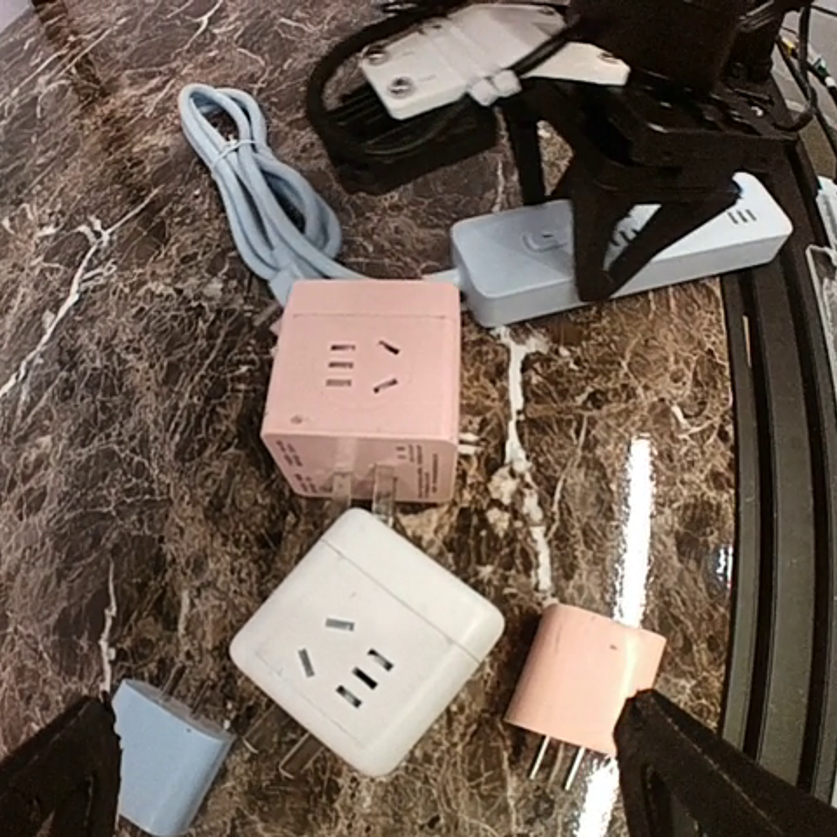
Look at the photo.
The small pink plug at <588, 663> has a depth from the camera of 17 cm.
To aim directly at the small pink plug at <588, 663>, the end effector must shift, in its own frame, down.
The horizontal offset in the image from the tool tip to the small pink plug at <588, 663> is 7 cm right.
